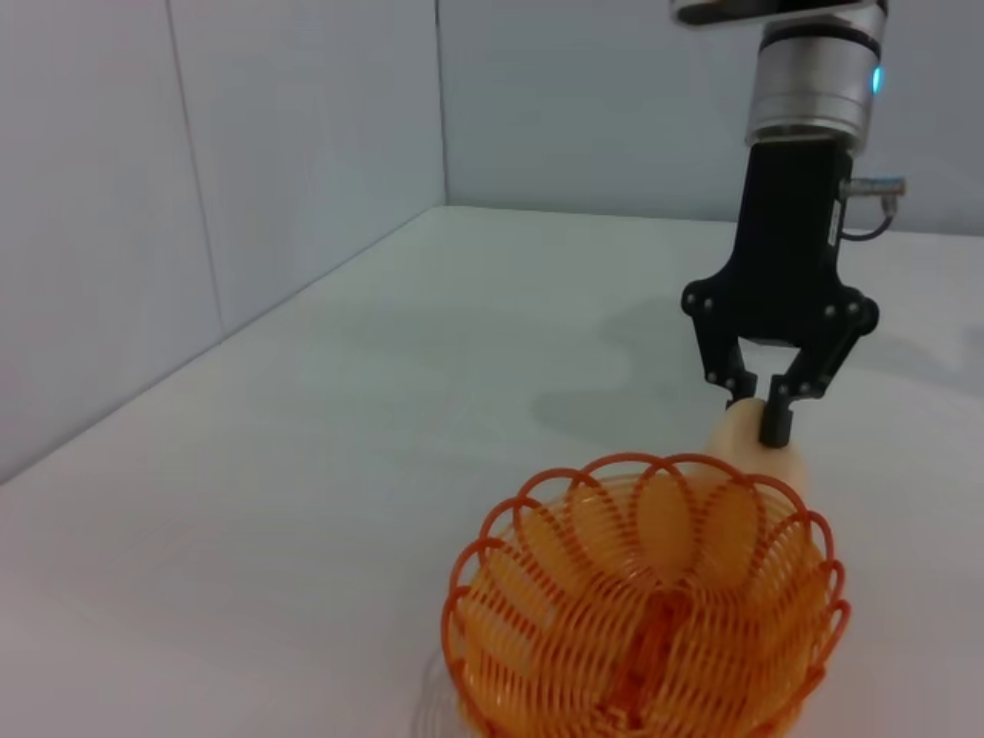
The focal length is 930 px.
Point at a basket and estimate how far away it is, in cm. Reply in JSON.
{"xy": [661, 600], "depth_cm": 38.8}
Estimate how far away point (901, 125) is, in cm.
81.0
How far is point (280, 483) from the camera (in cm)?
48.4
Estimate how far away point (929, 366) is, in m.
0.594
